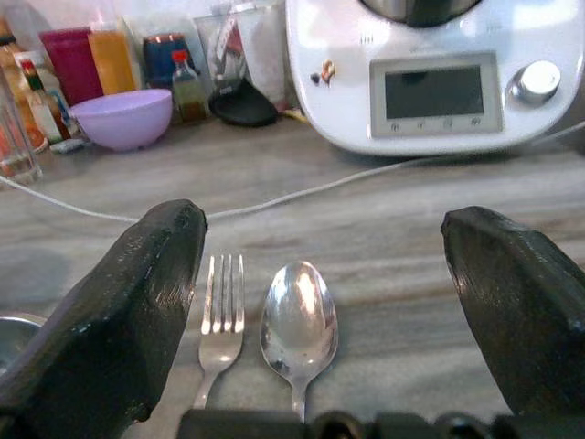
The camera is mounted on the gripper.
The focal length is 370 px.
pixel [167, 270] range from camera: 2.9 inches
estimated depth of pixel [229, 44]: 22.9 inches
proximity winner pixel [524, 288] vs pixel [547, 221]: pixel [524, 288]
